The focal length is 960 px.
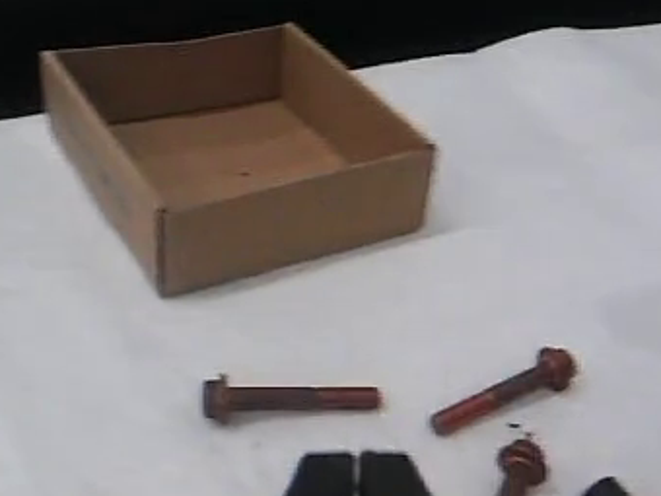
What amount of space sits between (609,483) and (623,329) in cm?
11.3

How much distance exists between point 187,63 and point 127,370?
21.2 centimetres

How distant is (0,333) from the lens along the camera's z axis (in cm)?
40.2

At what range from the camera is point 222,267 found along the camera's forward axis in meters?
0.44

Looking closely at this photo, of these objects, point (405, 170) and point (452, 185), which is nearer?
point (405, 170)

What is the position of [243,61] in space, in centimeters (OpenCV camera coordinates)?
(-5.0, -10.8, 55.8)

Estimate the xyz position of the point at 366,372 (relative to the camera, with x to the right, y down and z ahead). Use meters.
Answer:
(0.015, 0.053, 0.408)

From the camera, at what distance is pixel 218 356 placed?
406 millimetres

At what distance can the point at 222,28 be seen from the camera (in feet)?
2.11

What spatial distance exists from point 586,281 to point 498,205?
0.231 feet

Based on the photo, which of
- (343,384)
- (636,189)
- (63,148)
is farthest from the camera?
(636,189)

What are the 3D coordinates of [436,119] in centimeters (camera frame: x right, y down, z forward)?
(6.5, -7.9, 59.2)

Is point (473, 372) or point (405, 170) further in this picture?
point (405, 170)

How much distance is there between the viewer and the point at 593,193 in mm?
546

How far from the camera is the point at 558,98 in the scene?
25.03 inches

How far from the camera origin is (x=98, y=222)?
0.47 meters

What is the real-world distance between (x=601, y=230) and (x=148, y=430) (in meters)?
0.27

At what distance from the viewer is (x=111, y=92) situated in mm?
528

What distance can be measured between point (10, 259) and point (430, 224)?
0.21m

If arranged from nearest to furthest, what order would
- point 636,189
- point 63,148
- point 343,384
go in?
point 343,384 < point 63,148 < point 636,189

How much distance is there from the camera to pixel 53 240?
1.492ft

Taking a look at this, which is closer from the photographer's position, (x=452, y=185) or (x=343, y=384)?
(x=343, y=384)

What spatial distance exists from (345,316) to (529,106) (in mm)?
253
